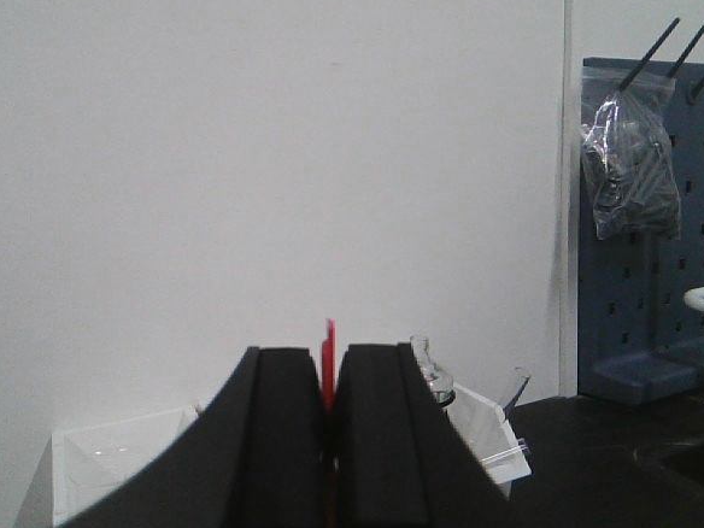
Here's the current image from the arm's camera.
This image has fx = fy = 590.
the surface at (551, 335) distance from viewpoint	104.1cm
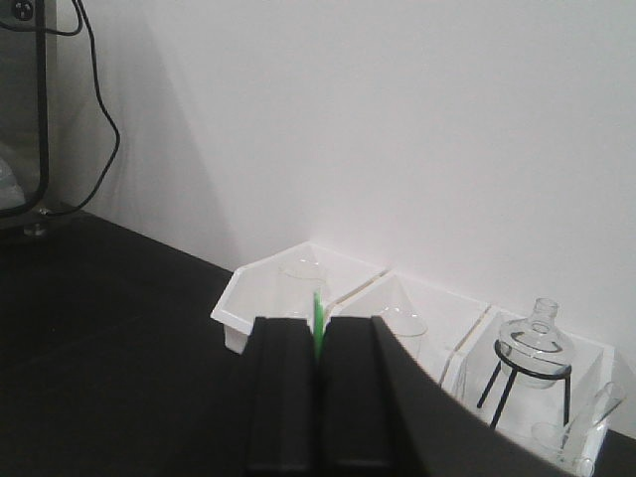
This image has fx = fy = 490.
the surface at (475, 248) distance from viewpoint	70.9cm
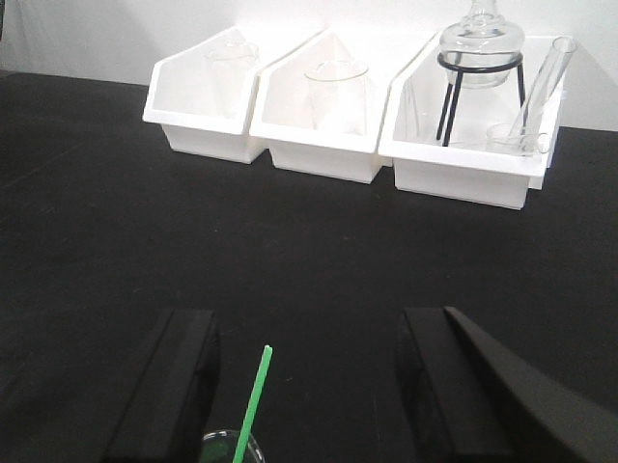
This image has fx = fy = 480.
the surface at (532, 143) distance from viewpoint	44.5cm
